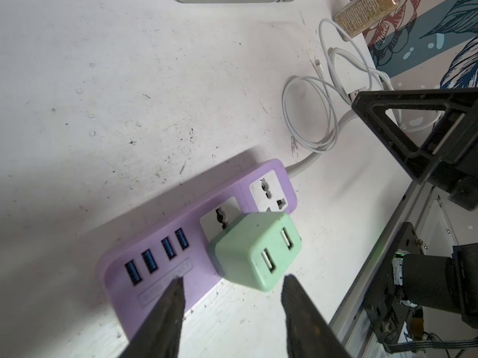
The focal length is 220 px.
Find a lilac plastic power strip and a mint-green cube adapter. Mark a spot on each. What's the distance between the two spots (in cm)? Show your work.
Lilac plastic power strip: pixel (192, 229), depth ≈ 14.5 cm
Mint-green cube adapter: pixel (244, 247), depth ≈ 11.9 cm
Difference across the image ≈ 3.2 cm
Depth difference = 14.5 - 11.9 = 2.6 cm
Distance = √(difference across the image² + depth difference²) = √(3.2² + 2.6²) = 4.1 cm
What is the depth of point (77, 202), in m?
0.138
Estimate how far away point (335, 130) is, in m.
0.323
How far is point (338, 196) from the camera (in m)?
0.300
